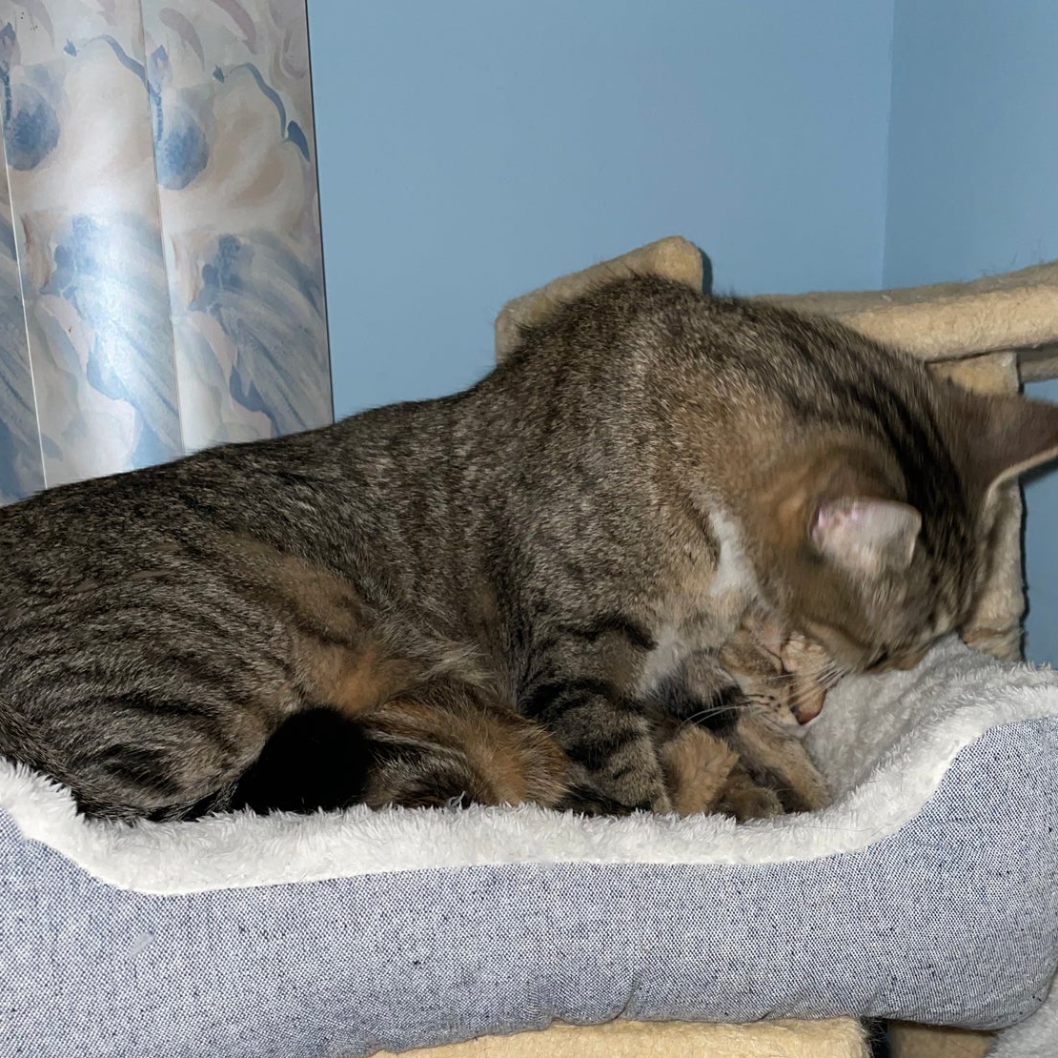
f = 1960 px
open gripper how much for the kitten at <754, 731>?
0.090 meters.
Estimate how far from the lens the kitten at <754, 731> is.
0.909 meters.
